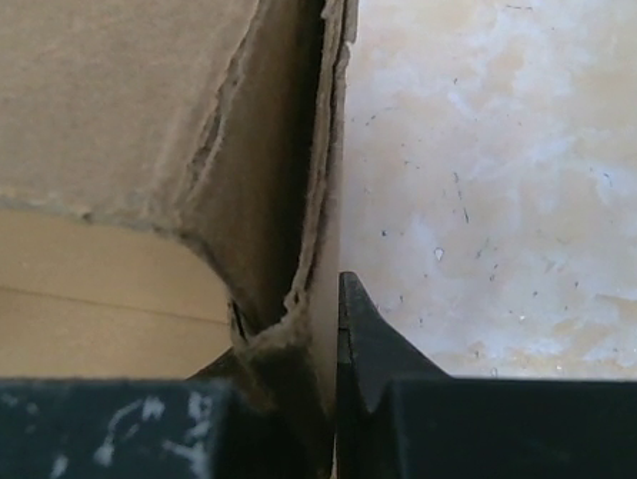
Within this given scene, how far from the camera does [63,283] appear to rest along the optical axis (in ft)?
0.742

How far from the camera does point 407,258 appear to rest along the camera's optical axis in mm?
253

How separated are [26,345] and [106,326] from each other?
0.034 m

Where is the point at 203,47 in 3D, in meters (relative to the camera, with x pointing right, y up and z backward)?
(-0.012, 0.020, -0.058)

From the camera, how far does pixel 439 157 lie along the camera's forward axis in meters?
0.258

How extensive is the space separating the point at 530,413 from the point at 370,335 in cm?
6.7

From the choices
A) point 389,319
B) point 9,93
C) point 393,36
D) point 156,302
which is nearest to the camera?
point 9,93

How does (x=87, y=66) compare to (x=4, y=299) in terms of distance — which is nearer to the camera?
(x=87, y=66)

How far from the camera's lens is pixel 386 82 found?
0.268 metres

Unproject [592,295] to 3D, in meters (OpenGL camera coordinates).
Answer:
(0.118, -0.024, -0.238)

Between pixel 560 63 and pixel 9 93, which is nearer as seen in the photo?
pixel 9 93

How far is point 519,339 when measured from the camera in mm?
240

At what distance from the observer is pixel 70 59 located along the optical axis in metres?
0.055

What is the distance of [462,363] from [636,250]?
91 millimetres

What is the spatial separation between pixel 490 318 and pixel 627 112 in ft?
0.375

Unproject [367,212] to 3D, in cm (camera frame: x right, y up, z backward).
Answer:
(2.3, 1.3, -25.9)

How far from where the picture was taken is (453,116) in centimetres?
26.0

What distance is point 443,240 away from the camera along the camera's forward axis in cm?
25.2

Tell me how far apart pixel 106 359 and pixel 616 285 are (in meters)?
0.216

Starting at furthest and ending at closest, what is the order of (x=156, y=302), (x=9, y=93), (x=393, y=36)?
(x=393, y=36) > (x=156, y=302) > (x=9, y=93)

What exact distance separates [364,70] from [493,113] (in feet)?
0.214

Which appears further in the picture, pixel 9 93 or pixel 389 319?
pixel 389 319

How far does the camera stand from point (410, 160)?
0.260 meters
